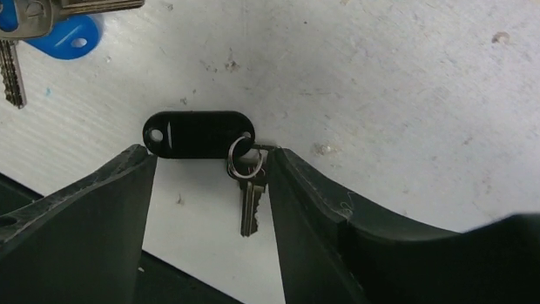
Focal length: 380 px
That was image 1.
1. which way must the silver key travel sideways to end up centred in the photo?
Right.
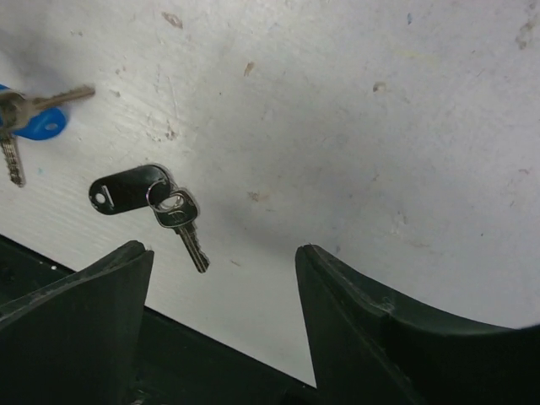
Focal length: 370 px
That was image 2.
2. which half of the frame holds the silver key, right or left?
Left.
